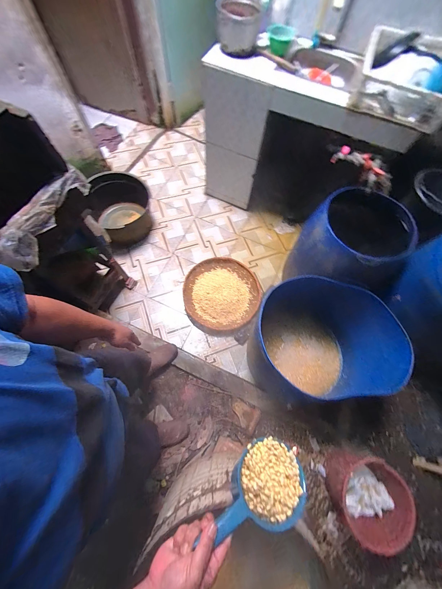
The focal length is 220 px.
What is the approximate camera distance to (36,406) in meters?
0.228

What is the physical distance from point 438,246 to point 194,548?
1.337 meters

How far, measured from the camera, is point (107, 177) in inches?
62.50

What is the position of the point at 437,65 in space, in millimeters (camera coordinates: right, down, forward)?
(914, -970, 935)

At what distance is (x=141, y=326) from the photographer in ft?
4.935

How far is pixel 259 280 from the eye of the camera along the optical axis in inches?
67.85

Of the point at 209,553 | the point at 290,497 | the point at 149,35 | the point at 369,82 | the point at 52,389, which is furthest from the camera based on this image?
the point at 149,35

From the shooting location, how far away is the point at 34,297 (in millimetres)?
399

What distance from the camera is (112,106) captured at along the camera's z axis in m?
2.081

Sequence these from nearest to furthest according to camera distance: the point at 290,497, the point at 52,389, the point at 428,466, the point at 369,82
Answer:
the point at 52,389 < the point at 290,497 < the point at 369,82 < the point at 428,466

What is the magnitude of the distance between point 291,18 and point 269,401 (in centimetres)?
204.9

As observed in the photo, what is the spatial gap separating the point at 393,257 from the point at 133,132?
2.351 m

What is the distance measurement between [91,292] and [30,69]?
3.611ft

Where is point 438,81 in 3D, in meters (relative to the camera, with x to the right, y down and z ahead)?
(0.942, -0.923, 0.959)

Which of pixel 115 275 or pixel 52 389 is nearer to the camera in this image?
pixel 52 389

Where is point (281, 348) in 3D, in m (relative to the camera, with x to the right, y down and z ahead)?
(0.386, 0.345, 1.414)

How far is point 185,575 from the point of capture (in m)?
0.320

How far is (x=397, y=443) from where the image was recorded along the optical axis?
1218 mm

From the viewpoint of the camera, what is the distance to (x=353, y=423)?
1221 millimetres

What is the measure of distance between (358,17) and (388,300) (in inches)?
56.65

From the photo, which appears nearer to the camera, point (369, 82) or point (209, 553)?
point (209, 553)

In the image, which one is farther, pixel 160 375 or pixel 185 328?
pixel 185 328

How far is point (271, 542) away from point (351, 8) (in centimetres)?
241.1
